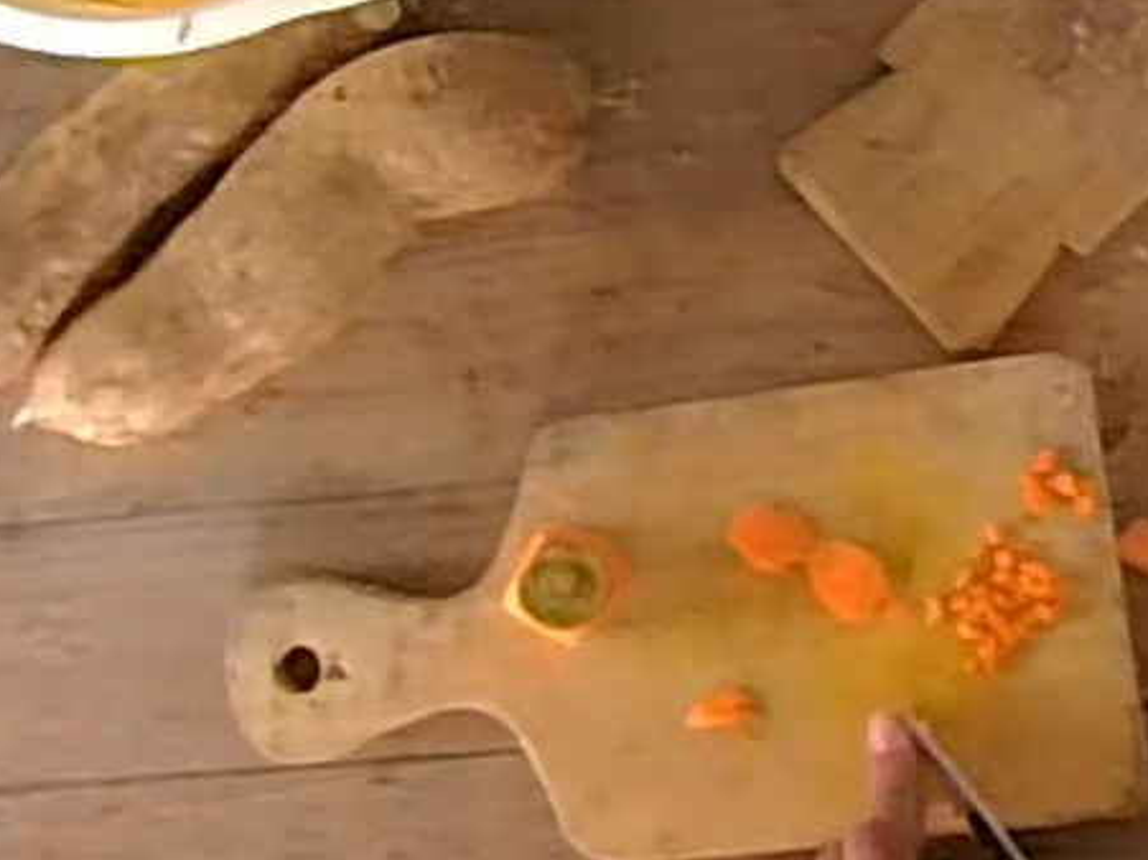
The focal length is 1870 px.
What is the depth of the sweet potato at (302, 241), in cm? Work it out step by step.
Edge pixels: (18, 422), (562, 53)
Physical span ≈ 21.5 cm
Apparent span = sqrt((562 - 18)^2 + (422 - 53)^2) = 657 px
Depth = focal length * physical span / apparent span = 1870 * 21.5 / 657 = 61.2 cm
